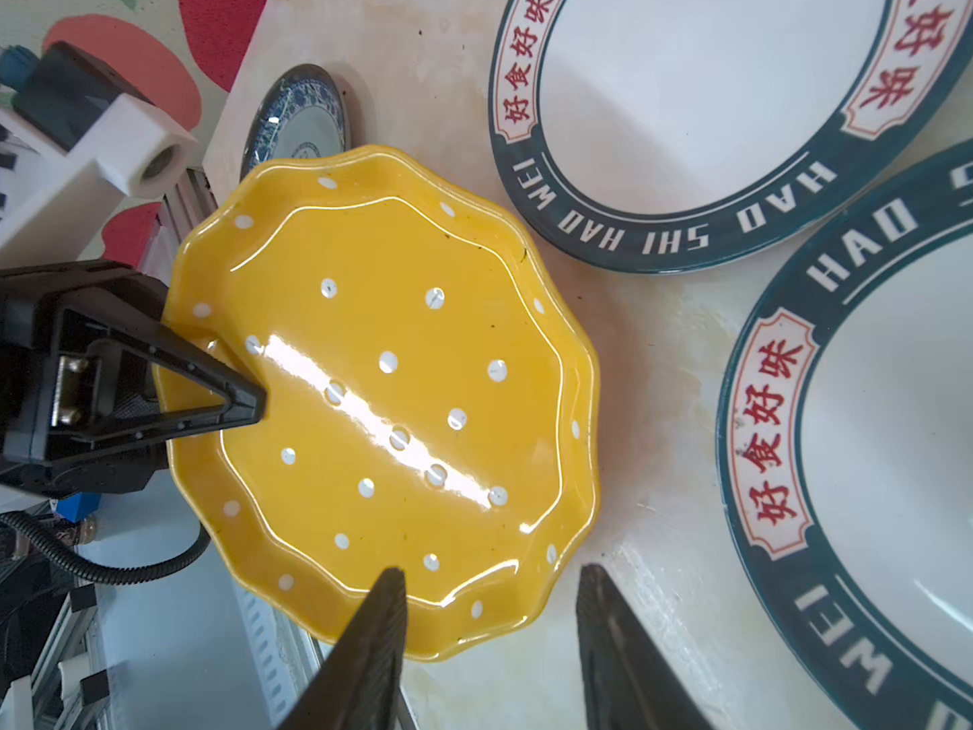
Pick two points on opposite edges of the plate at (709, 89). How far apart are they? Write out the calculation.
True size ≈ 17.1 cm
Edge pixels: (489, 110), (934, 110)
Size in the image = 934 - 489 = 445 px
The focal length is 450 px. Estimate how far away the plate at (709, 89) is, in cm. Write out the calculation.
Distance = focal length · true size / size in the image = 450 · 17.1 / 445 = 17.3 cm
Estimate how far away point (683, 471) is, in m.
0.185
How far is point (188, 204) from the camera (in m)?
0.507
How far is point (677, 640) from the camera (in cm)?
18.2
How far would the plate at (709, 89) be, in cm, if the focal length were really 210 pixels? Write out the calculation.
Distance = focal length · true size / size in the image = 210 · 17.1 / 445 = 8.1 cm
